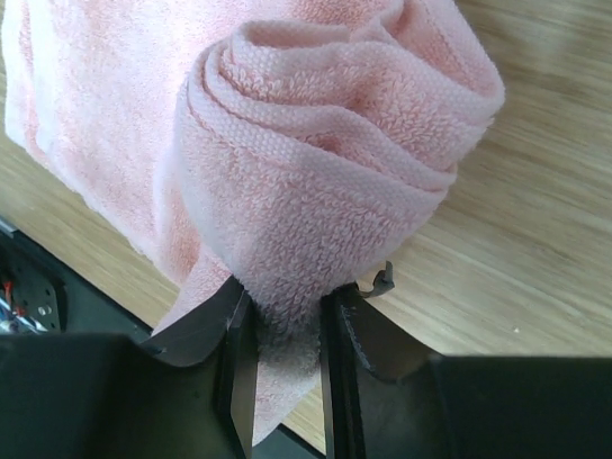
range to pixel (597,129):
0.129 m
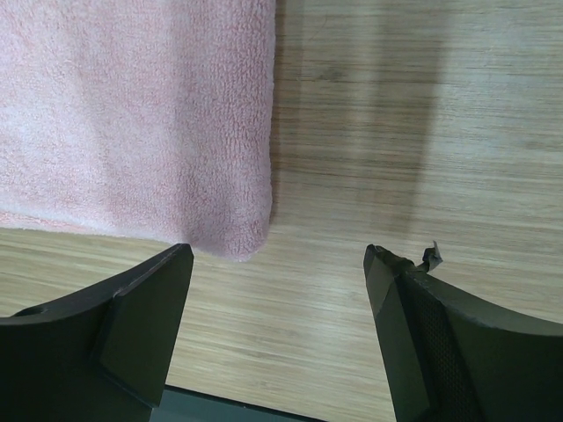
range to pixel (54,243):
0.224 m
